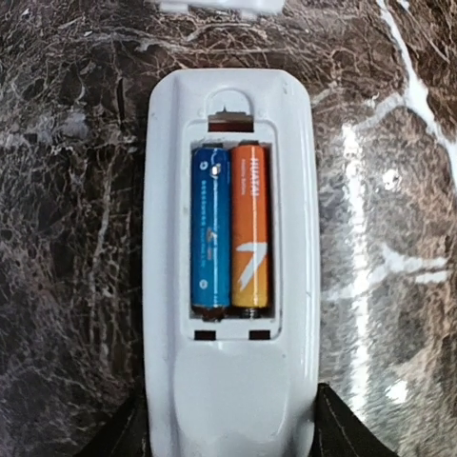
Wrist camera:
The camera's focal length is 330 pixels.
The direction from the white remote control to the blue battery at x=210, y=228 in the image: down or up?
up
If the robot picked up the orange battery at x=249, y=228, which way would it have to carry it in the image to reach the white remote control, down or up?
down
